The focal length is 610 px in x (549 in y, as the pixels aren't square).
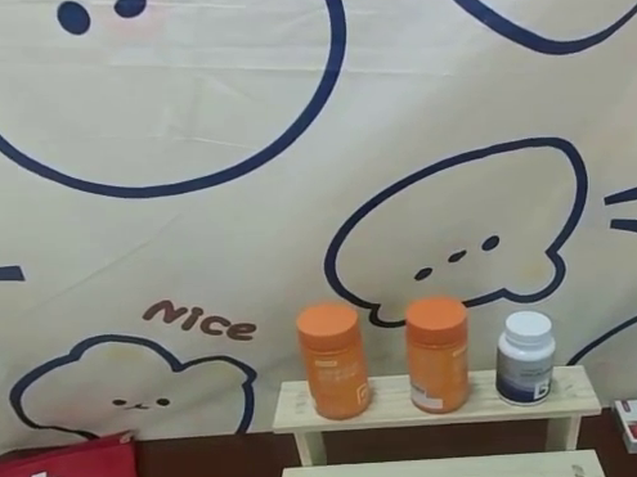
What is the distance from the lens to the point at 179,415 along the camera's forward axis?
0.744 m

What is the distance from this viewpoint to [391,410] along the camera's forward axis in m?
0.533

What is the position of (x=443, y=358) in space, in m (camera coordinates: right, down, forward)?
(0.103, 0.111, 0.494)

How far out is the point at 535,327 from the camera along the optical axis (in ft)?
1.630

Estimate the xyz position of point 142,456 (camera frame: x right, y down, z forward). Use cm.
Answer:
(-20.9, 29.1, 74.6)

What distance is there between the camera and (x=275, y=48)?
487 millimetres

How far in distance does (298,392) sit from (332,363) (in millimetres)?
96

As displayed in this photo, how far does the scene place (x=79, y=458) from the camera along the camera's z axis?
27.99 inches

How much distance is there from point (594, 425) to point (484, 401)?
277mm

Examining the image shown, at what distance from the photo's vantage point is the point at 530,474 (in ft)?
1.662

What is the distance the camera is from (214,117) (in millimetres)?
514

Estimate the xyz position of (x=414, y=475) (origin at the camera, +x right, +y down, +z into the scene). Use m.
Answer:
(0.084, 0.238, 0.524)

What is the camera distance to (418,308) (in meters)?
0.506

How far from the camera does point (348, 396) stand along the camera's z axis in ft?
1.706
